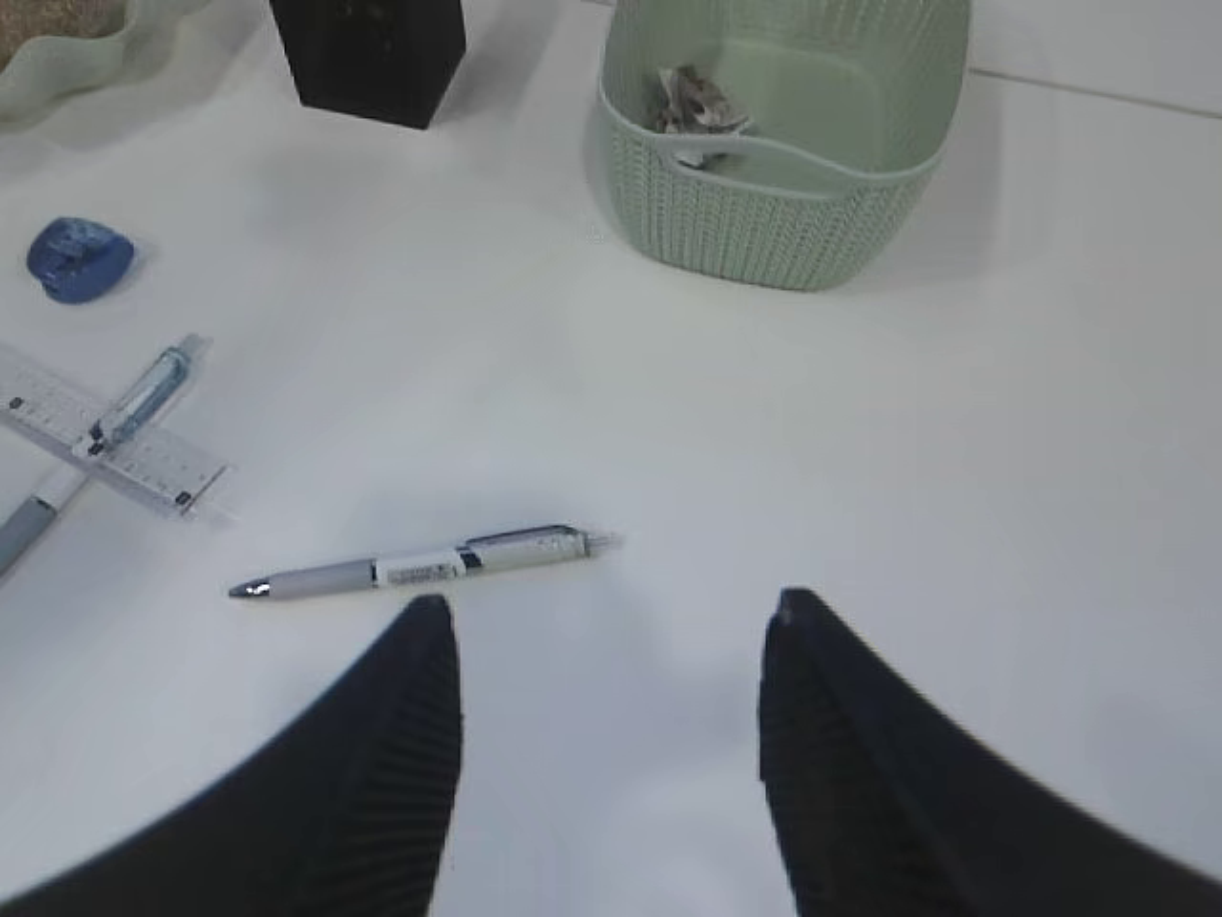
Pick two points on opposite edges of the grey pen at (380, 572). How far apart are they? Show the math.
Real span: about 14.7 cm
Edges: (232, 597), (607, 535)
Span in the image = sqrt((607 - 232)^2 + (597 - 535)^2) = 380 px
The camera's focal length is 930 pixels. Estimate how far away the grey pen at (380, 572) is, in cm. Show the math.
Distance from the camera = focal length * real span / span in the image = 930 * 14.7 / 380 = 36.0 cm
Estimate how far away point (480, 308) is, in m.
0.445
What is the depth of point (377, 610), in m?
0.366
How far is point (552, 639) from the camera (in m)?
0.363
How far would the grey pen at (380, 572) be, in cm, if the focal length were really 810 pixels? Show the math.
Distance from the camera = focal length * real span / span in the image = 810 * 14.7 / 380 = 31.3 cm
